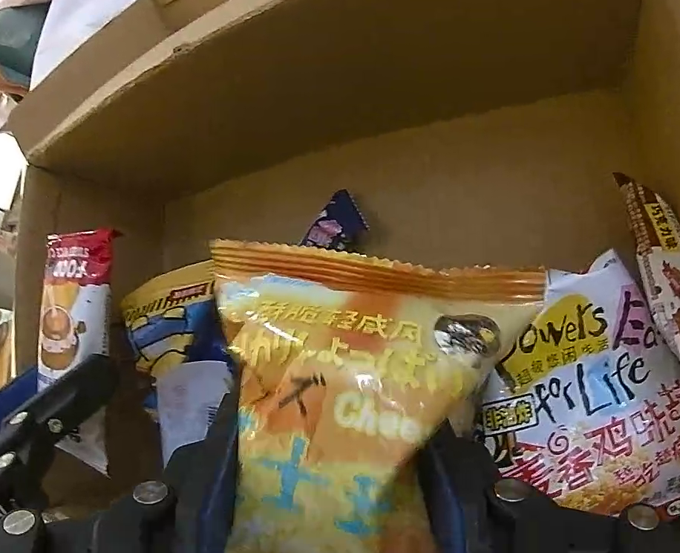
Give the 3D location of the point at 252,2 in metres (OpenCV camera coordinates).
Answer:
(-0.028, -0.090, 0.130)

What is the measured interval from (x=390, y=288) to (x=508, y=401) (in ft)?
0.164

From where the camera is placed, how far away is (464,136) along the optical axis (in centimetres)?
19.4

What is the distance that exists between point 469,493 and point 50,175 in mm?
238

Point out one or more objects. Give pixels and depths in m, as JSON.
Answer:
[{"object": "white chicken-flavour bag", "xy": [614, 390], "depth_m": 0.116}, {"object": "narrow brown packet", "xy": [673, 279], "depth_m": 0.113}]

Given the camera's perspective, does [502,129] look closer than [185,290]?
Yes

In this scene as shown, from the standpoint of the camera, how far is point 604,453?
10.9cm

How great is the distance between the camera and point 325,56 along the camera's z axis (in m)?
0.150

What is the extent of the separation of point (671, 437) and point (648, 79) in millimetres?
123

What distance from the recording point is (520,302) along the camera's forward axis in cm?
10.0

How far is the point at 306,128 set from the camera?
20.3 centimetres

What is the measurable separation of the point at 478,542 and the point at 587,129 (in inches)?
6.68

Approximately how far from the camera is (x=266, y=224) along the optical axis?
238 mm

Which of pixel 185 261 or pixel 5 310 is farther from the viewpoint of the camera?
pixel 5 310

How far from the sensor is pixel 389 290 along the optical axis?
0.352ft

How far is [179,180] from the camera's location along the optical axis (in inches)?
9.63

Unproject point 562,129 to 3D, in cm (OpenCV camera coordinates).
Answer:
(9.6, -6.4, 17.4)

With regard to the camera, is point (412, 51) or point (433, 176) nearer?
point (412, 51)
